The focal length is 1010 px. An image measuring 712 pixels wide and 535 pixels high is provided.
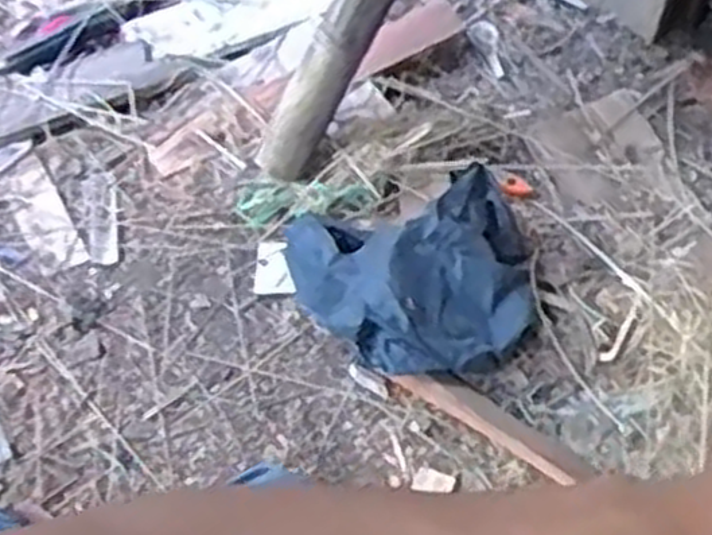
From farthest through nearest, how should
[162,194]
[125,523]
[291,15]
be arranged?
[291,15] → [162,194] → [125,523]

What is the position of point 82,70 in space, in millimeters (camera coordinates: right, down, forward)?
(-321, -231, 1217)

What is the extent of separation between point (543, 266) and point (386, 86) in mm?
286

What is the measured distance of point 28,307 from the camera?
106.1cm

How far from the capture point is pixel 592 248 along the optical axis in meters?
1.057

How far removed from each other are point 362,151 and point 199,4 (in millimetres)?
338

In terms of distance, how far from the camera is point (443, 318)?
37.37 inches

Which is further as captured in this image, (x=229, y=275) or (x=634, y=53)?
(x=634, y=53)

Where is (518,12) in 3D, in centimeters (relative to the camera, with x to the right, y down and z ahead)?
(20.4, -31.8, 125.5)

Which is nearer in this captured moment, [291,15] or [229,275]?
[229,275]

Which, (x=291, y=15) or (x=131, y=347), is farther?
(x=291, y=15)

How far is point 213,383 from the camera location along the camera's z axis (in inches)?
39.34

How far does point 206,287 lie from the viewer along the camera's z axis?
1061 millimetres

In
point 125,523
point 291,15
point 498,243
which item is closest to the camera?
point 125,523

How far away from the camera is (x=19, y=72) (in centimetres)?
121.5

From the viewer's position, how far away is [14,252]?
1102 mm

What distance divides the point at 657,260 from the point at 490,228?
17.7 cm

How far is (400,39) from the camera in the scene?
1213 mm

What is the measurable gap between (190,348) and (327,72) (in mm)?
312

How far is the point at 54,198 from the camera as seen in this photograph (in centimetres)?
115.2

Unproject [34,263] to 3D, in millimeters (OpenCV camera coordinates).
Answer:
(-338, -4, 1091)

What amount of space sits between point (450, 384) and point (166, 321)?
0.990 ft

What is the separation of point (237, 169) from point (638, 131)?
0.457 m
